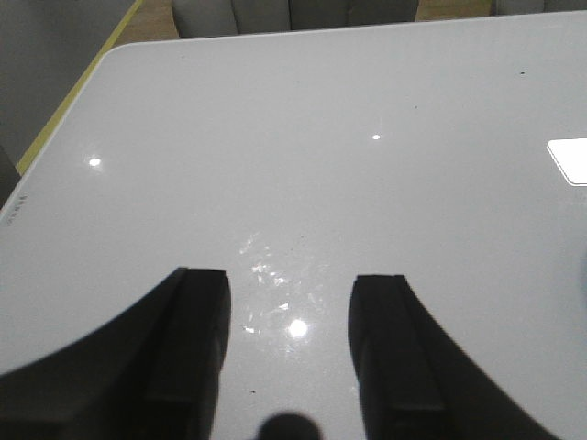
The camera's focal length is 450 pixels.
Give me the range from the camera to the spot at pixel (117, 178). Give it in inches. around 20.4 in
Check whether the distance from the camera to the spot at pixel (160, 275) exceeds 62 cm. nope
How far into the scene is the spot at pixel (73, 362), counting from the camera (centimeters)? around 7.3 cm
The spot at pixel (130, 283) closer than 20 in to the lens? yep
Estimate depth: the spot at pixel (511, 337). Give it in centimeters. around 34.0 cm
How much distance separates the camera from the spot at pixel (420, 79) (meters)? around 0.624 m
